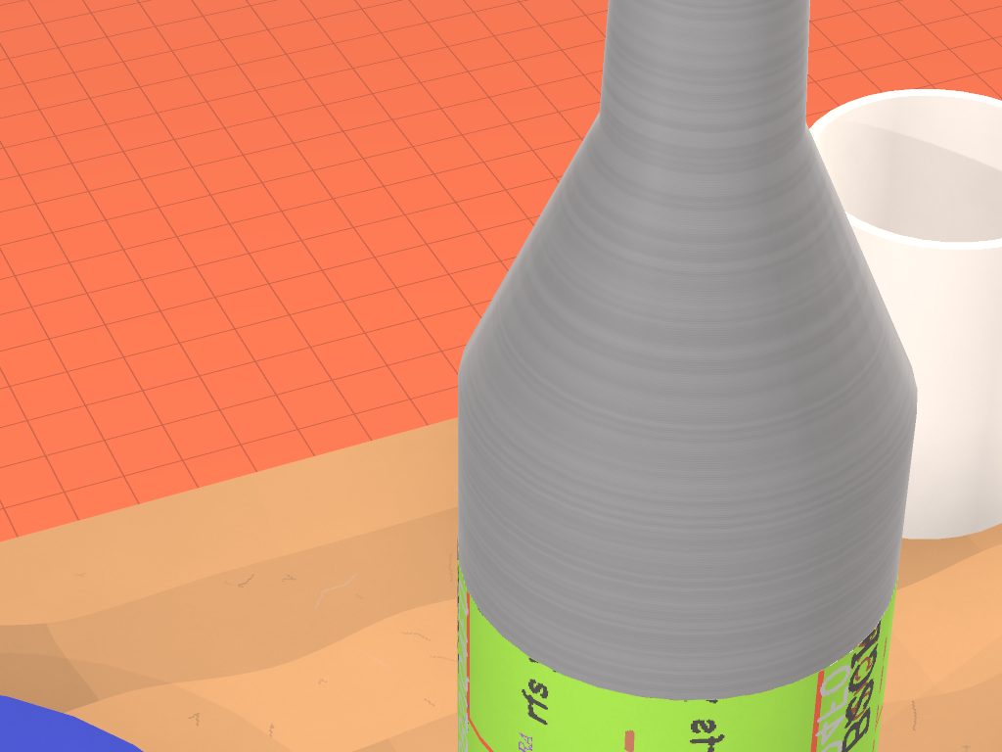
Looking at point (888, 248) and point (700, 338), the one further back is point (888, 248).
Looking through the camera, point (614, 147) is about 46 cm away.
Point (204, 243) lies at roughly 242 cm from the camera.
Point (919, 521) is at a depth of 75 cm.
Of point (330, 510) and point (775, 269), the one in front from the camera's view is point (775, 269).
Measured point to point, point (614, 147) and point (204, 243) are 198 cm apart.
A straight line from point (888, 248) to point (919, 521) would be 8 cm long.
